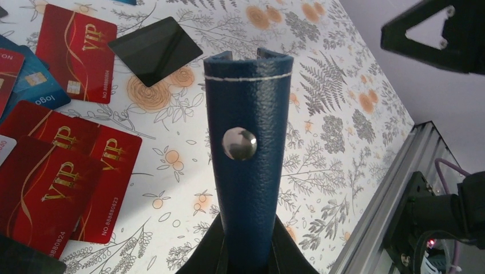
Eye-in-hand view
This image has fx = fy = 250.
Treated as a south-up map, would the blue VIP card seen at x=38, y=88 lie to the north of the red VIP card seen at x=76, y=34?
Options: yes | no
yes
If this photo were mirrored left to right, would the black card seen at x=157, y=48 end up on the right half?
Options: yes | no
yes
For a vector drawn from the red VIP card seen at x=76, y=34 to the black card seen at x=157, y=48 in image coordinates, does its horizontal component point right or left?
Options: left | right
right
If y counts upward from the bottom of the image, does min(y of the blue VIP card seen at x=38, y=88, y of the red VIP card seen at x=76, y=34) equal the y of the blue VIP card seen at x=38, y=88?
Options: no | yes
yes
